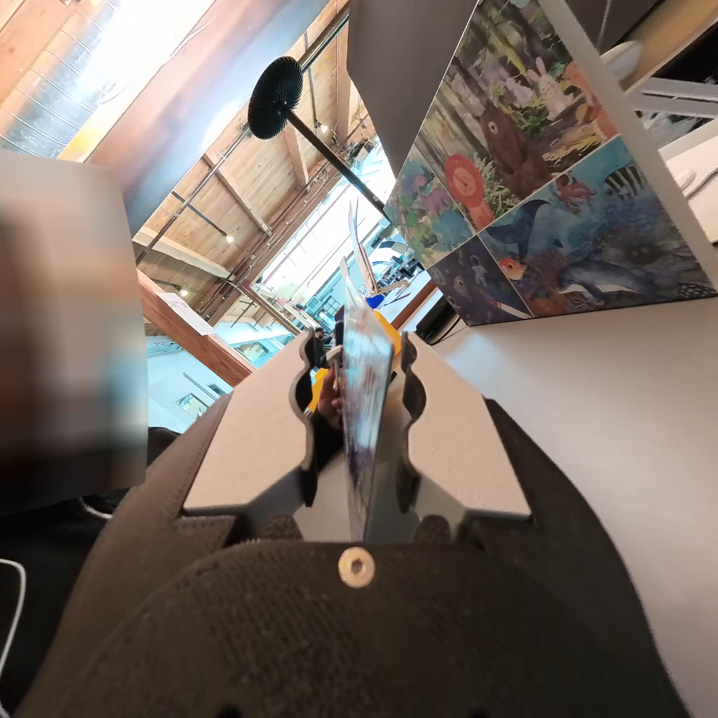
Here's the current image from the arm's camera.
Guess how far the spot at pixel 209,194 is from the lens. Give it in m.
4.364 metres.

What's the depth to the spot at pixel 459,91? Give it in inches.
8.7 inches.

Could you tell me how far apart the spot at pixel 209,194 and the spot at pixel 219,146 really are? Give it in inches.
34.5 inches.

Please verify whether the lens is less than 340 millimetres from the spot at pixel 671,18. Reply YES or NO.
YES.

